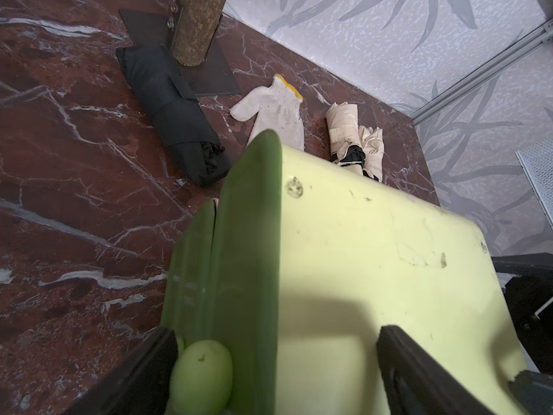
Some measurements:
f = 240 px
The depth at the brown post is 30 cm.
The lateral and vertical move bringing the gripper in line with the brown post is 9 cm left and 16 cm up.
